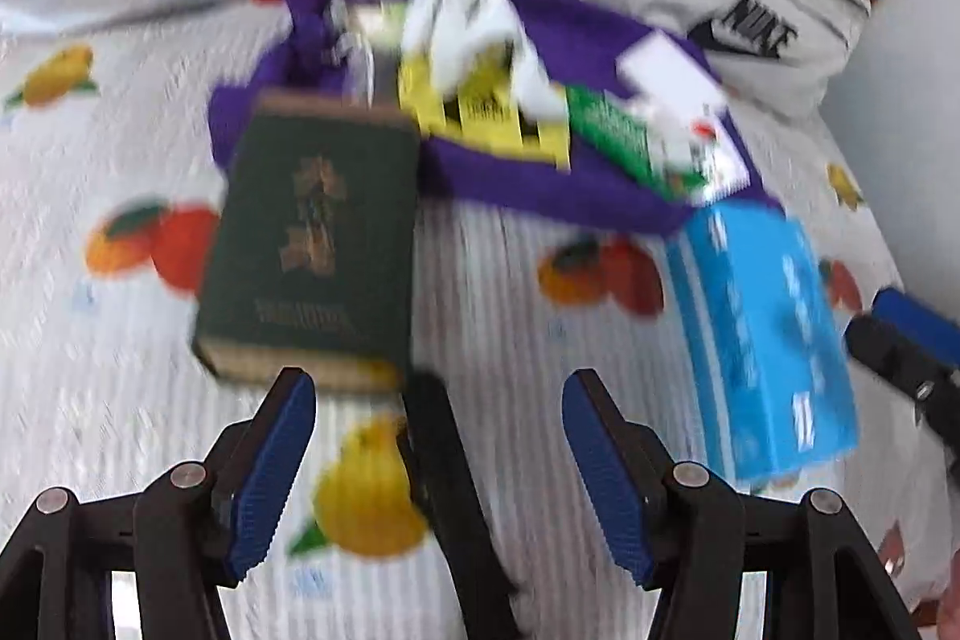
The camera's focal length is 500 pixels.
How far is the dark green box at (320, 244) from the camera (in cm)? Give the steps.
Real span ~ 7.5 cm
Edges: (215, 232), (413, 256)
Span in the image = sqrt((413 - 215)**2 + (256 - 232)**2) = 199 px
Depth = focal length * real span / span in the image = 500 * 7.5 / 199 = 18.8 cm
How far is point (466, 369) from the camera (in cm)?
23.0
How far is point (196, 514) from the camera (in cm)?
6.5
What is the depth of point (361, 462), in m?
0.198
